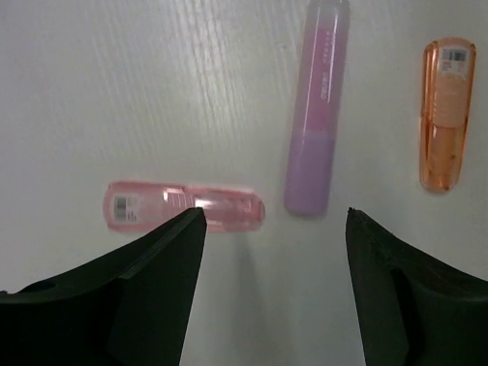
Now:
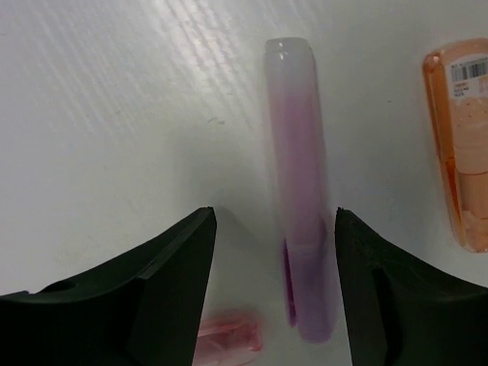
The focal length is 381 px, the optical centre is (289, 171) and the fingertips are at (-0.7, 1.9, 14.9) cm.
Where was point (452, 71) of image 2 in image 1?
[443, 52]
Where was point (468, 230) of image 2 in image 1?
[430, 171]
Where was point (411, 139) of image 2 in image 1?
[406, 97]
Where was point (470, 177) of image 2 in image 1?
[439, 129]
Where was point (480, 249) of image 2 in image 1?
[436, 188]
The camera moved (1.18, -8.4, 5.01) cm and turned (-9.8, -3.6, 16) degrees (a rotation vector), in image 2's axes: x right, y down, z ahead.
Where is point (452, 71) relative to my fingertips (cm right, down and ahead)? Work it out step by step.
Match in image 1: (443, 52)
Lens distortion: small
Without the rotation = (443, 52) rotated by (9.8, 3.6, -16) degrees = (432, -75)
Parallax in y = -75 - 71 = -146 px
Pixels from centre = -75 - 171 = -246 px
Depth = (focal length * move down - pixels from centre * move ahead) / parallax = (381 * (-8.4) - (-246) * 5.01) / (-146) = (-3200.4 - (-1232.46)) / (-146) = -1967.94 / (-146) = 13.5 cm
Right of the camera = (x - centre x) * depth / focal length = (452 - 289) * 13.5 / 381 = 5.8 cm
Down from the camera = (y - centre y) * depth / focal length = (71 - 171) * 13.5 / 381 = -3.5 cm
From the fingertips = (right, down, depth) - fingertips = (5.8, -3.5, 13.5) - (-0.7, 1.9, 14.9) = (6.5, -5.4, -1.4) cm
Between the fingers? no
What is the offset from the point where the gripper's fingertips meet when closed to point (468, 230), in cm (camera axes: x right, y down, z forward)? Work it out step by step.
Match in image 1: (430, 171)
Lens distortion: small
Without the rotation = (430, 171) rotated by (9.8, 3.6, -16) degrees = (446, 61)
Parallax in y = 61 - 230 = -169 px
Pixels from centre = 61 - 171 = -110 px
Depth = (focal length * move down - pixels from centre * move ahead) / parallax = (381 * (-8.4) - (-110) * 5.01) / (-169) = (-3200.4 - (-551.1)) / (-169) = -2649.3 / (-169) = 15.7 cm
Right of the camera = (x - centre x) * depth / focal length = (468 - 289) * 15.7 / 381 = 7.4 cm
Down from the camera = (y - centre y) * depth / focal length = (230 - 171) * 15.7 / 381 = 2.4 cm
From the fingertips = (right, down, depth) - fingertips = (7.4, 2.4, 15.7) - (-0.7, 1.9, 14.9) = (8.1, 0.5, 0.8) cm
Between the fingers? no
